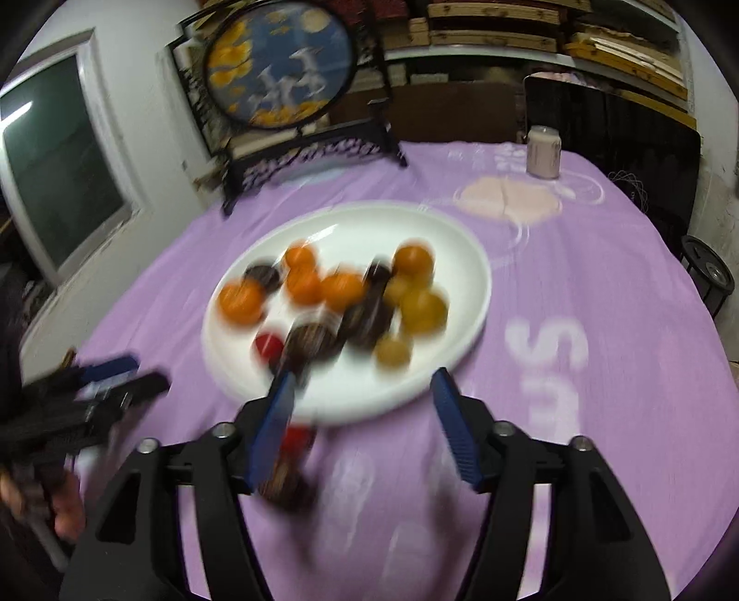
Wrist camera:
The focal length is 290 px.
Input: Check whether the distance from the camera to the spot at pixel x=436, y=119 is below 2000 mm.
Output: Yes
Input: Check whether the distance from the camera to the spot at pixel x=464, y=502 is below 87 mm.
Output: No
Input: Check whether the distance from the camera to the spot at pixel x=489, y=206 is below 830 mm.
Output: Yes
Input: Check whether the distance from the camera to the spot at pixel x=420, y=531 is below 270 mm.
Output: Yes
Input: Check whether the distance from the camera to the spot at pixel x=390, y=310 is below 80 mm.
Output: No
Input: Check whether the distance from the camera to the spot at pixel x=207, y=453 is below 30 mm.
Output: No
